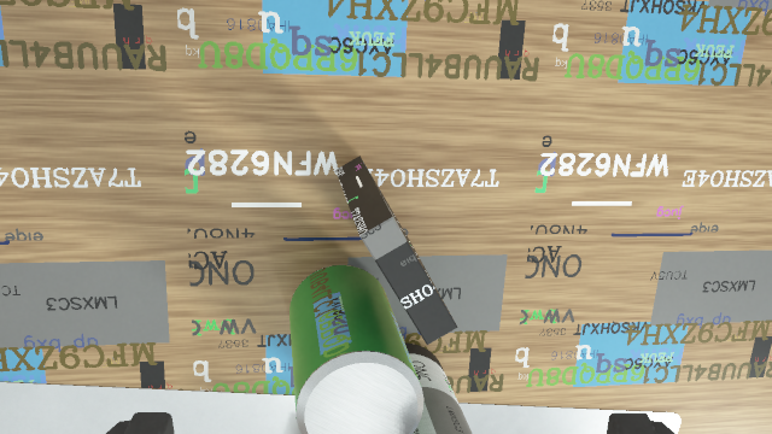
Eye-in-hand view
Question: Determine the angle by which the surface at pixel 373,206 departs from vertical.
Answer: 0°

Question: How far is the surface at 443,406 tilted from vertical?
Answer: 0°

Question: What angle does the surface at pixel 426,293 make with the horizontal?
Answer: 1°

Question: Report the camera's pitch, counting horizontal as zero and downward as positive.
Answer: 69°

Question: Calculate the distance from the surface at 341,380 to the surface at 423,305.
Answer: 0.056 m

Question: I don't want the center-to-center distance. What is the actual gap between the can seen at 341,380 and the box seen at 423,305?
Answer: 0.016 m

